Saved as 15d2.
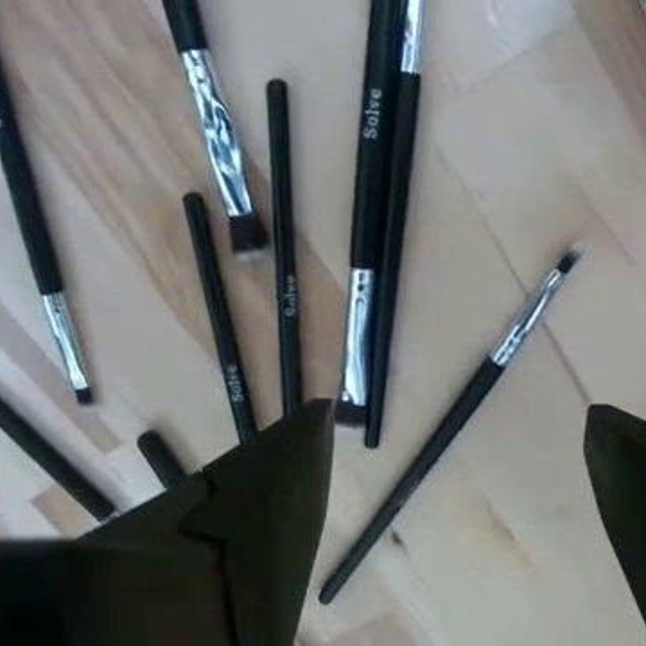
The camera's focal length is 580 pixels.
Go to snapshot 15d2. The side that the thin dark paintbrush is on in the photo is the right.
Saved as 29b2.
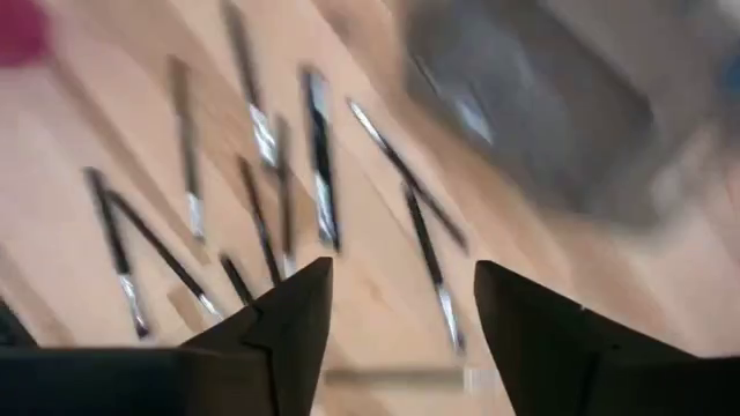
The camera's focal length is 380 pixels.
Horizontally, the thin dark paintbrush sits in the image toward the left.
